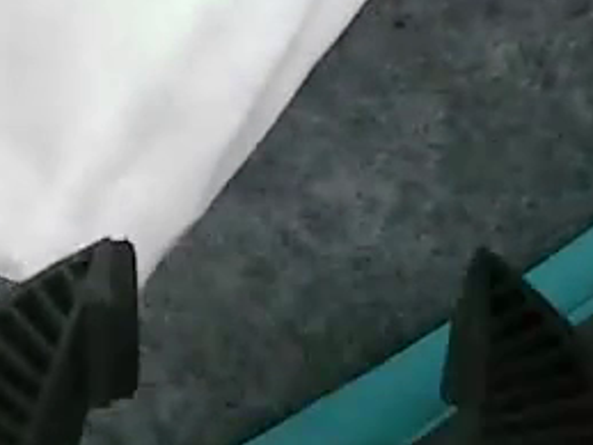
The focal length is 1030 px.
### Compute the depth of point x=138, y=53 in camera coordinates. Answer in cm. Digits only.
15.9

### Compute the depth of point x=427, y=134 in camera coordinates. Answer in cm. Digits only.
18.5

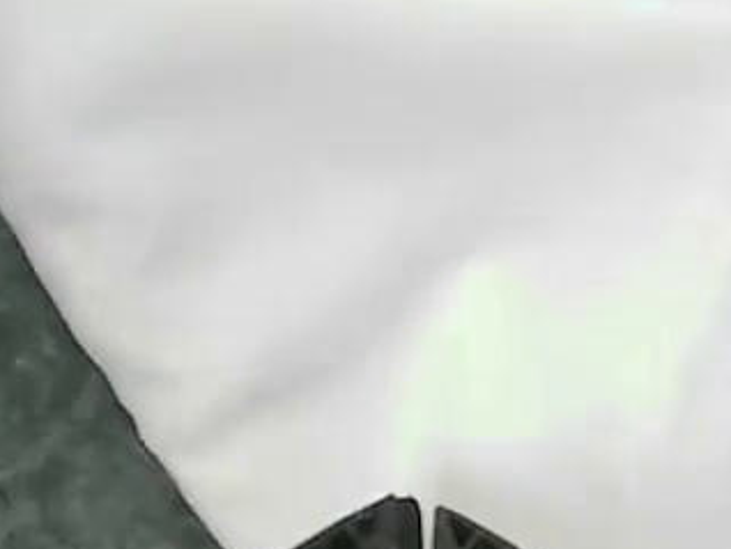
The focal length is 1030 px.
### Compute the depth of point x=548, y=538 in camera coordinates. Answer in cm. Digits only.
14.1

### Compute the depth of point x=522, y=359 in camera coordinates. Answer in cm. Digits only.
13.9

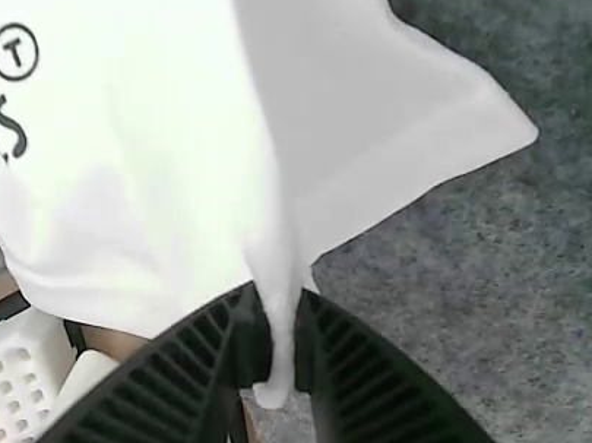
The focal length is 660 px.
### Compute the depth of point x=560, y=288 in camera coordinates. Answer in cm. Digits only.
18.6

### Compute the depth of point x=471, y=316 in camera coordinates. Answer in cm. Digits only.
19.6

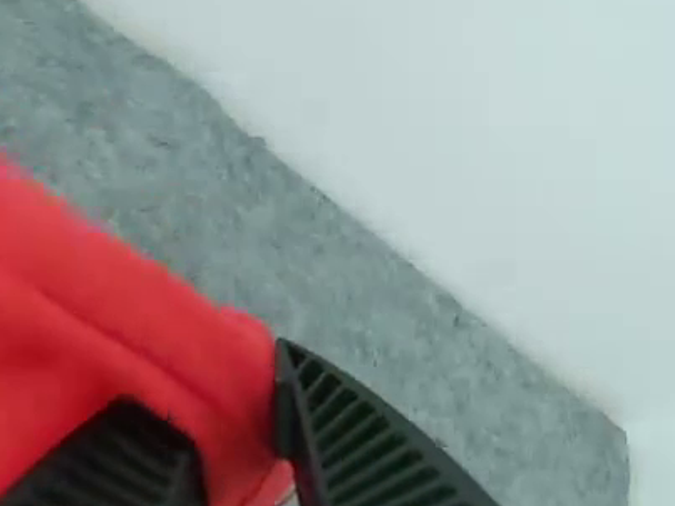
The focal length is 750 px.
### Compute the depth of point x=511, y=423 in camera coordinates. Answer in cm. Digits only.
47.5

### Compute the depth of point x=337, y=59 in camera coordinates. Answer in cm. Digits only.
35.2

